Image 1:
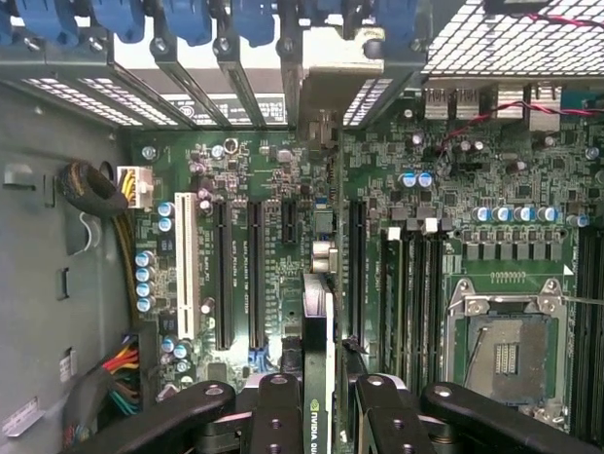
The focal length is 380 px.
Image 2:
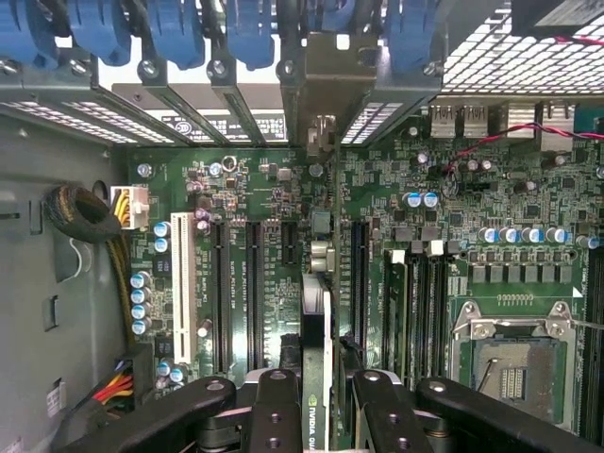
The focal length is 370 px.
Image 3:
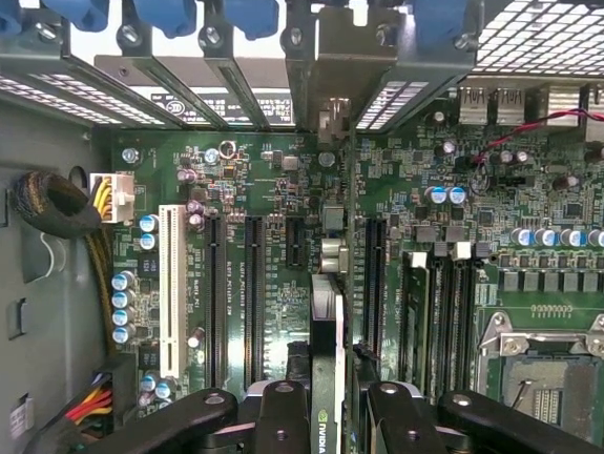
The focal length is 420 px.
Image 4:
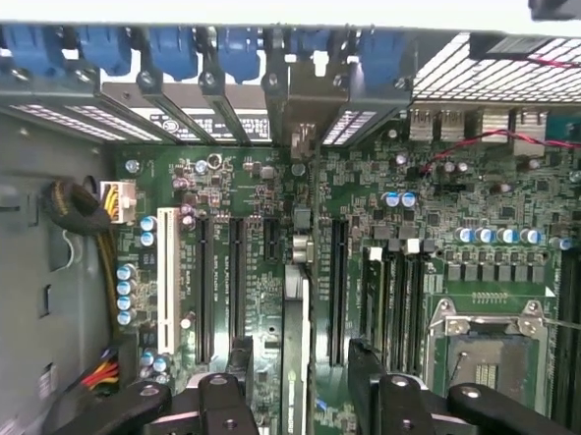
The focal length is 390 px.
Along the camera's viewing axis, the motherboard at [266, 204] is 23.6 centimetres out.
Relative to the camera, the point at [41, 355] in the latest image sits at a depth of 17.4 centimetres.
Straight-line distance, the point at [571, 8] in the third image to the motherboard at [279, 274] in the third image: 16.0 centimetres.
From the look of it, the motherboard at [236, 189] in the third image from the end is 21.8 centimetres from the camera.
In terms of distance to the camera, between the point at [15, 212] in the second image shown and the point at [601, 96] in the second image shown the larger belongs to the point at [601, 96] in the second image shown.
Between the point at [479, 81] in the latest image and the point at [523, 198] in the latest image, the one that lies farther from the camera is the point at [523, 198] in the latest image.
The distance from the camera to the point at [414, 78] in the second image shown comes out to 10.8 centimetres.
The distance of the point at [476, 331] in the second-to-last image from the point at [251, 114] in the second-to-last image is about 15.8 centimetres.
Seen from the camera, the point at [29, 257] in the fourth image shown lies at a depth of 16.6 centimetres.
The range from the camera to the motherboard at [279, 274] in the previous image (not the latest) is 21.5 centimetres.
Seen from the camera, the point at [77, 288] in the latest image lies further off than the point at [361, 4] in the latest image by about 11.9 centimetres.
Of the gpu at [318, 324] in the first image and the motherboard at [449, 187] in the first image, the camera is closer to the gpu.
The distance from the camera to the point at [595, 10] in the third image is 11.2 centimetres.
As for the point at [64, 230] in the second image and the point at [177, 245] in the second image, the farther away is the point at [177, 245] in the second image.
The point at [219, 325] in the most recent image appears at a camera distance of 23.7 centimetres.
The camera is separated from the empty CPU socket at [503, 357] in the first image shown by 23.9 centimetres.
